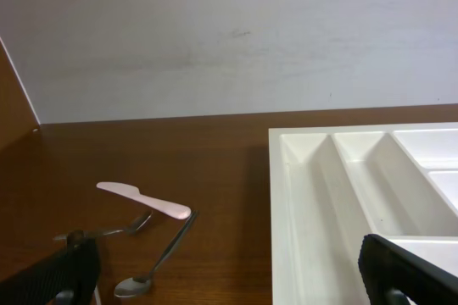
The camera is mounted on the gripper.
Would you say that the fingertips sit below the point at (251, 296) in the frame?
no
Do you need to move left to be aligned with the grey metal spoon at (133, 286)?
yes
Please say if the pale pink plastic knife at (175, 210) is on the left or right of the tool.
left
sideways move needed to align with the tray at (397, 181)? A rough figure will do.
right: 215 millimeters
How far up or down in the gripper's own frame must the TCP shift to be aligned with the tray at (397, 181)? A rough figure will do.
down: 117 millimeters
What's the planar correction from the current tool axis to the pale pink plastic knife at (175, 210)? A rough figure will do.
left: 74 millimeters / down: 154 millimeters
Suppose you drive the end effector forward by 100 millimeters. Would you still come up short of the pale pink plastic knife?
yes
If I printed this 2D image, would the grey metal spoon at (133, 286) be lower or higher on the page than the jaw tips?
lower
